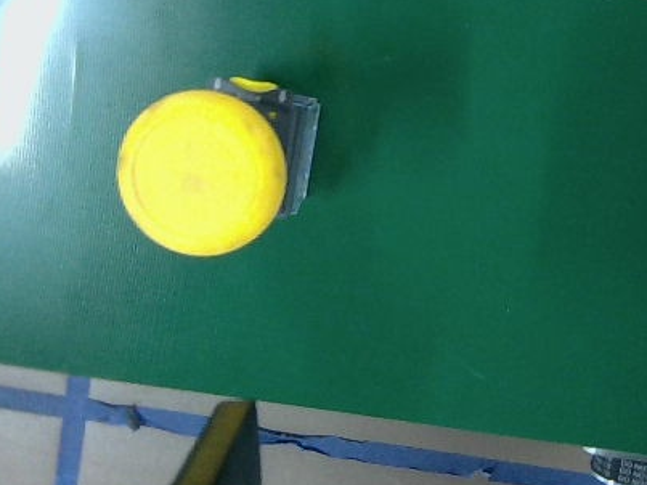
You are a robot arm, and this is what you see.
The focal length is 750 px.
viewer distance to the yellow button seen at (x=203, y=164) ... 187 millimeters
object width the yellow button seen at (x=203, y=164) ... 44 millimeters
